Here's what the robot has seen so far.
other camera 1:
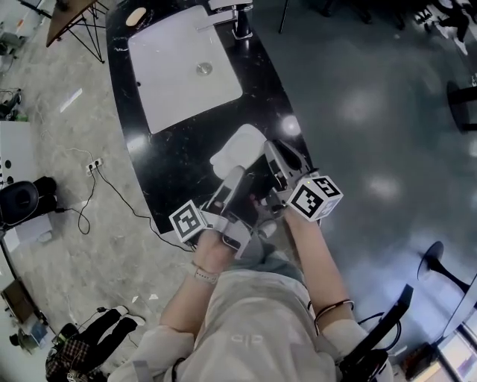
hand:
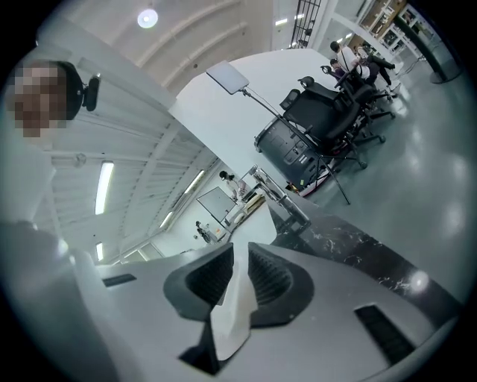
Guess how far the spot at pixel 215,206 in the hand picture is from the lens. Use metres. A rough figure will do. 3.5 m
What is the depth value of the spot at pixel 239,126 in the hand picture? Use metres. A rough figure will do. 1.9 m
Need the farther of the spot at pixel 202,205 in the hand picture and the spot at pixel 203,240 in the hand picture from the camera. the spot at pixel 203,240 in the hand picture
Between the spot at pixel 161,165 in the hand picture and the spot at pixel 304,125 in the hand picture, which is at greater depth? the spot at pixel 161,165 in the hand picture
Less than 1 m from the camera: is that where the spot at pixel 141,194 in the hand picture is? no
